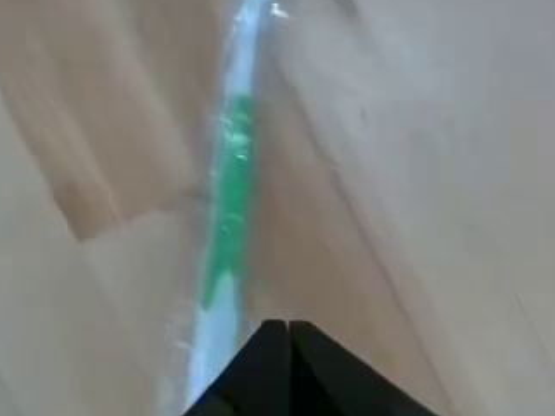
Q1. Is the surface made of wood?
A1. Yes, the surface looks like wood.

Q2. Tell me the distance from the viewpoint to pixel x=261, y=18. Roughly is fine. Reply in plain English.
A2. Around 0.16 meters.

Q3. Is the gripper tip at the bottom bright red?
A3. No, the gripper tip at the bottom is black.

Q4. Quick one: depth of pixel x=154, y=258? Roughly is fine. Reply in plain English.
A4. Around 0.17 meters.

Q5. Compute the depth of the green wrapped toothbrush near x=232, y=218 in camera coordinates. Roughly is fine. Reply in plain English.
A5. Maybe 0.16 meters.

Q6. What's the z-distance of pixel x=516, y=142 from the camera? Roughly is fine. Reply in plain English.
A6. Close to 0.16 meters.

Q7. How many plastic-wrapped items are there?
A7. There is one plastic-wrapped item.

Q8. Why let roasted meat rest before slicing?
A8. Resting helps the meat keep its juices when it is cut.

